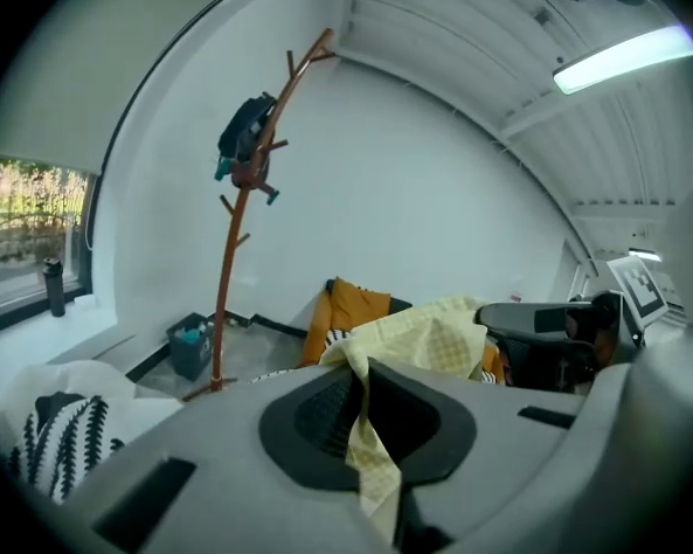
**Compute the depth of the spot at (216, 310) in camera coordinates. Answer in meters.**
Somewhere near 0.56 m.

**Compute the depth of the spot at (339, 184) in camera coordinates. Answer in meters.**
Somewhere near 1.32 m.

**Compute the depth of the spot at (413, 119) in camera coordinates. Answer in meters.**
Somewhere near 1.24 m.

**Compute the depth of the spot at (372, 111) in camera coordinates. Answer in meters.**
Somewhere near 1.21 m.

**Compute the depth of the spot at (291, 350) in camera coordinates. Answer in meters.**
Somewhere near 1.39 m.

